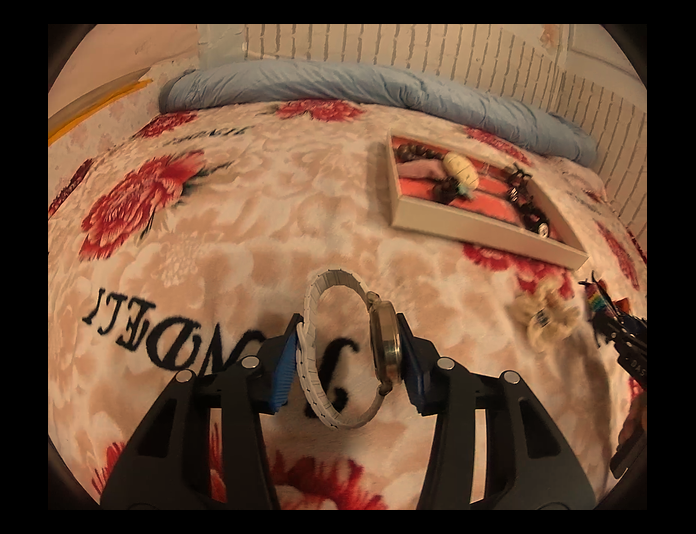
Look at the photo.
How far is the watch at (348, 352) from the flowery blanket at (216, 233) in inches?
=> around 6.5 inches
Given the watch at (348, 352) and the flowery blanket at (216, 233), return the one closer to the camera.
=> the watch
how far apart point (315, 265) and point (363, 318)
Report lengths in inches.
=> around 2.3 inches
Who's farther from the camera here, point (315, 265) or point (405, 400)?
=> point (315, 265)
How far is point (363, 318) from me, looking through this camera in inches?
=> around 6.4 inches
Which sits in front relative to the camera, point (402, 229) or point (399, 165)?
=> point (402, 229)
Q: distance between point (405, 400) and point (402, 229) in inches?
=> around 6.3 inches
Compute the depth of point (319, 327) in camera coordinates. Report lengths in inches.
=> around 6.1 inches
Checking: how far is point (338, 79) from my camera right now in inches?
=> around 22.6 inches
